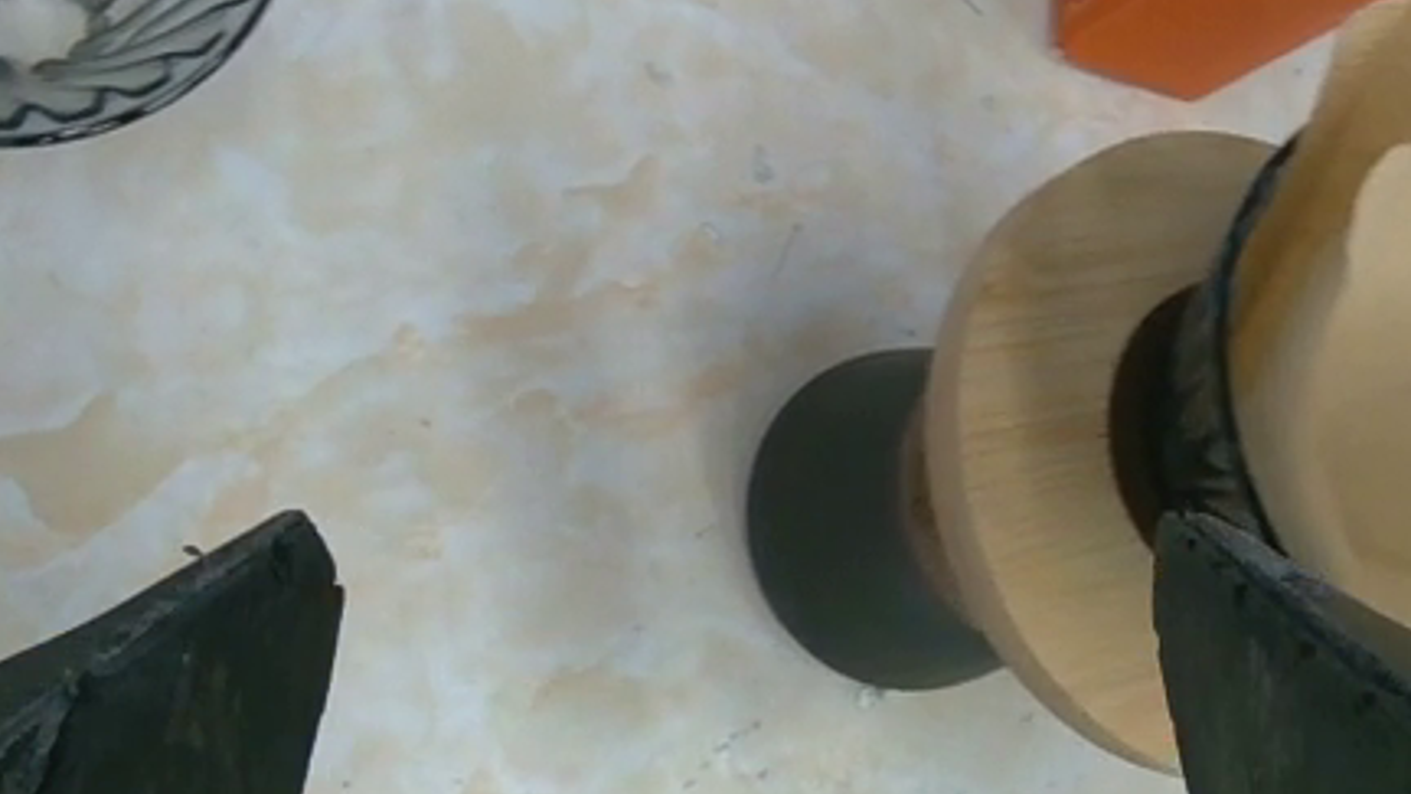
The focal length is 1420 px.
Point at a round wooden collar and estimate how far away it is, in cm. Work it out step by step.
Location: (1099, 246)
Opposite edges: (1033, 690), (1117, 144)
Span in pixels = sqrt((1117 - 1033)^2 + (690 - 144)^2) = 552 px
Real span ≈ 9.9 cm
Distance from the camera = focal length * real span / span in pixels = 1420 * 9.9 / 552 = 25.5 cm
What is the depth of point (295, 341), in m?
0.342
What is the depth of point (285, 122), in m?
0.351
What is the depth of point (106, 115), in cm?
25.9
